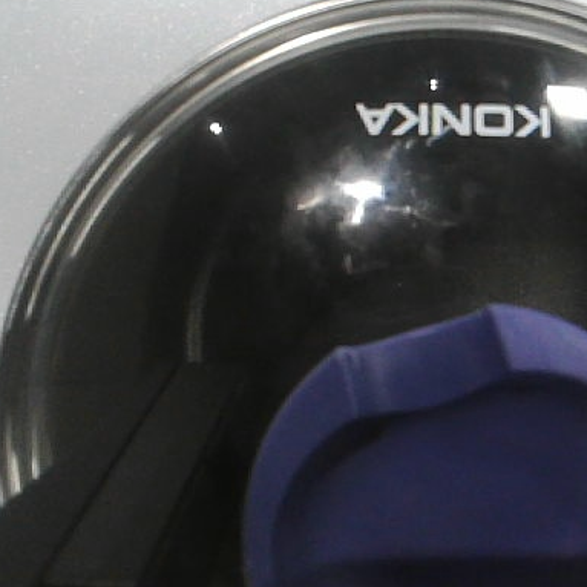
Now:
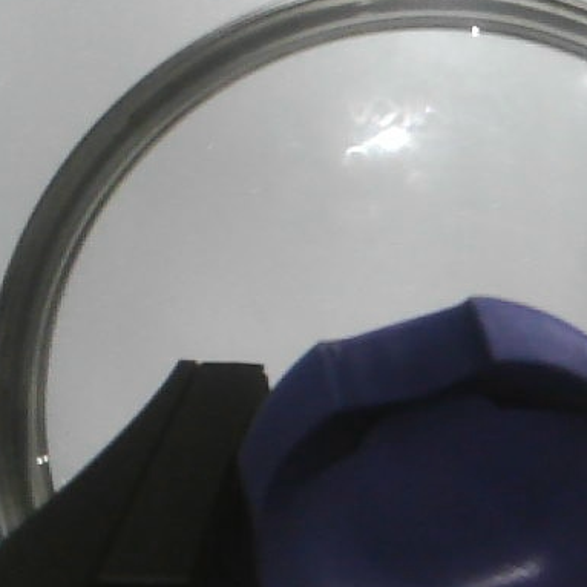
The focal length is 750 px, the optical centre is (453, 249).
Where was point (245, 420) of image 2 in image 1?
on the gripper
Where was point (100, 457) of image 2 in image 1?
on the gripper
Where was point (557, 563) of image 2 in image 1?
moved
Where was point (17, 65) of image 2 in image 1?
out of view
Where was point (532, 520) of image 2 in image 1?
moved
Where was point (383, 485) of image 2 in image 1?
moved
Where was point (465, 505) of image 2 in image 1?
moved
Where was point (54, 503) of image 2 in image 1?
on the gripper
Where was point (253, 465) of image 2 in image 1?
on the gripper
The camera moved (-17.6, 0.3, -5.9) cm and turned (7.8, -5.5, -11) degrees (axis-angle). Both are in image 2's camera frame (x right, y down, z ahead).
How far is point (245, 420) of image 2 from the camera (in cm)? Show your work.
In image 1: it moves with the camera, so can't triangulate
Estimated depth ≈ 9.5 cm
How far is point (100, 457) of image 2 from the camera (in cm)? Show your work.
In image 1: it moves with the camera, so can't triangulate
Estimated depth ≈ 8.6 cm
